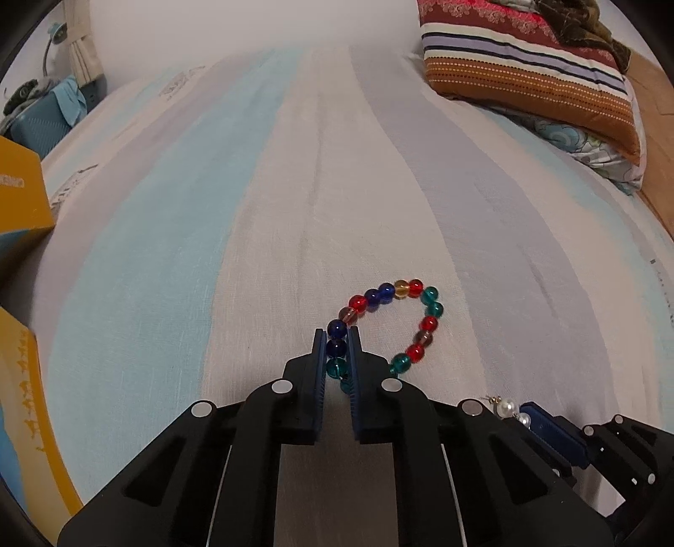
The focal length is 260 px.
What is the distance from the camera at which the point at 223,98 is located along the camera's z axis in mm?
389

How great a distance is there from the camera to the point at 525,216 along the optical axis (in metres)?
0.20

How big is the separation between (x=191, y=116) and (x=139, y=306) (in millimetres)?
389

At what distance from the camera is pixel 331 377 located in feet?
0.37

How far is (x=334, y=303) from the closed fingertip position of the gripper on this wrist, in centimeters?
2.2

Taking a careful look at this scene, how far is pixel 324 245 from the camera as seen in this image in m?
0.16

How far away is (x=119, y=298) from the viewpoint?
0.430ft

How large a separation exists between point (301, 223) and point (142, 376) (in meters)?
0.14

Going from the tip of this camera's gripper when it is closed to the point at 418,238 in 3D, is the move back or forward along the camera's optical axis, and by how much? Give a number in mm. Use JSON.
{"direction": "forward", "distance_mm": 41}

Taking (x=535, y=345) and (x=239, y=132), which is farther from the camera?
(x=239, y=132)

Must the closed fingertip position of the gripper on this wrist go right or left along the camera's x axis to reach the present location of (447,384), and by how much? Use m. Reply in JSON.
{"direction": "right", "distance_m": 0.057}

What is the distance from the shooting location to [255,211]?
0.18m

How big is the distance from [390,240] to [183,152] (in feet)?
0.90

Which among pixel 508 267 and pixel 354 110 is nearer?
pixel 508 267

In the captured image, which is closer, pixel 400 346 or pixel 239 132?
pixel 400 346

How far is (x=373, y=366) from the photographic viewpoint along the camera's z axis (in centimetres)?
8.9

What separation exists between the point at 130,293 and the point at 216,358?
0.280 ft

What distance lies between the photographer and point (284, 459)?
92mm

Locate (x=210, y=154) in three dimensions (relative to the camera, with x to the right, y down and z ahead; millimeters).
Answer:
(-141, -138, 244)

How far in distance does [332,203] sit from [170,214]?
137 mm

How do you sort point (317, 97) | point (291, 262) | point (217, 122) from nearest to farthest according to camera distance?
point (291, 262) → point (217, 122) → point (317, 97)

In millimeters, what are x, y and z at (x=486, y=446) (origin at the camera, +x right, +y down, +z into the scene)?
(40, 44, 48)

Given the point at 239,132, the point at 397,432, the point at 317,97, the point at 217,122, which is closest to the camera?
the point at 397,432

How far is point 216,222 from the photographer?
0.17m

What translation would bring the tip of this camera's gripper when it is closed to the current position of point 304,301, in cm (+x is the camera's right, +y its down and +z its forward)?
(-1.7, -2.2, 0.9)

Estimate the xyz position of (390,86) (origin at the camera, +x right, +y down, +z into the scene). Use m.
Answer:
(0.124, -0.429, 0.456)

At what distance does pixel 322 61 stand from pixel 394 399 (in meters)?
0.81
